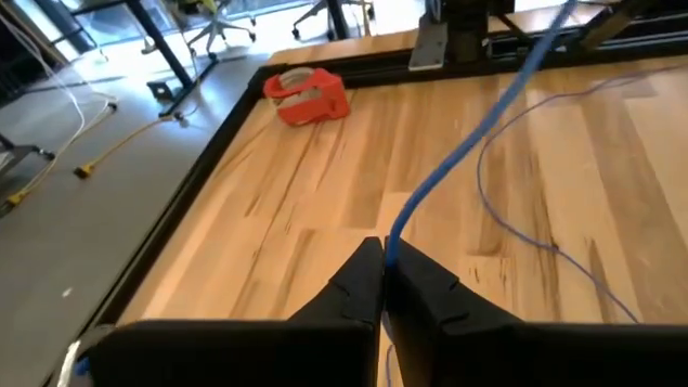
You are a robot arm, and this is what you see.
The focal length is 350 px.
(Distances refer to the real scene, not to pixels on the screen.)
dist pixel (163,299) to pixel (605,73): 24.1 inches
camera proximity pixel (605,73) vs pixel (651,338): pixel (651,338)
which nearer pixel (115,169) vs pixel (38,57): pixel (115,169)
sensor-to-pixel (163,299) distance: 15.6 inches
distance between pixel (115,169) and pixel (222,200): 92.0 inches
